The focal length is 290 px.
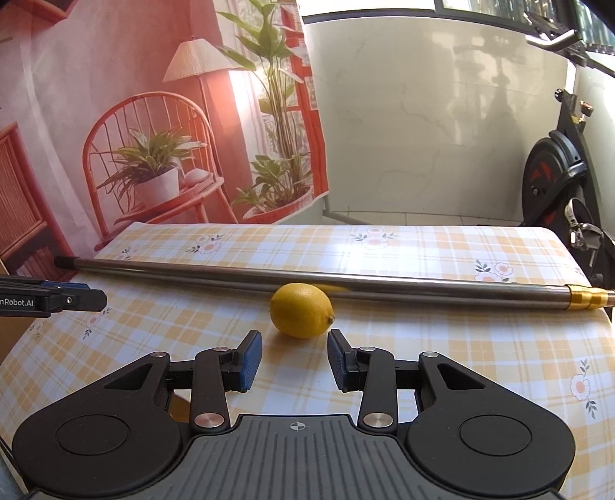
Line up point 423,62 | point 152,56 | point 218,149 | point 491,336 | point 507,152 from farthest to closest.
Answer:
point 507,152 > point 423,62 > point 218,149 > point 152,56 > point 491,336

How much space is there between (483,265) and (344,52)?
1137mm

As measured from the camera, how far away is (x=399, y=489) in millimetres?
37

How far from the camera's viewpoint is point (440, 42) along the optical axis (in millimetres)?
816

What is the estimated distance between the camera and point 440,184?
4.007ft

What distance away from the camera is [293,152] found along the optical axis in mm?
1044

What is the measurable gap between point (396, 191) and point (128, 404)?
4.687 feet

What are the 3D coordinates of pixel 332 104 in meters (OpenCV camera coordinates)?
(0.166, -0.742, 1.134)

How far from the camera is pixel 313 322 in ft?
0.85

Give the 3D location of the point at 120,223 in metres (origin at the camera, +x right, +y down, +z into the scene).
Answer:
(-0.499, -0.132, 0.706)

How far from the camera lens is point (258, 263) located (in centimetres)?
40.8

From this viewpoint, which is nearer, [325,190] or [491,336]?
[491,336]

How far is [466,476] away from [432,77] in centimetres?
137.0

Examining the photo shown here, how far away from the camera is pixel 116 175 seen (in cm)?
64.3

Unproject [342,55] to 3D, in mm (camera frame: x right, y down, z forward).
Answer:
(204, -929, 980)

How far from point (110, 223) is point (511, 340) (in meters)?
0.90

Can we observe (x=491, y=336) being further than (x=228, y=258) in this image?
No

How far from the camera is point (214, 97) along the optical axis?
747 mm

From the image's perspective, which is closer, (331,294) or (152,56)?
(331,294)

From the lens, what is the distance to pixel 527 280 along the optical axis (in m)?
0.28

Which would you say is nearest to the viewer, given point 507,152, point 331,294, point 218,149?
point 331,294

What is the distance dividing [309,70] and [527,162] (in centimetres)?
101.4

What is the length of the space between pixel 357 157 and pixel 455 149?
478 millimetres
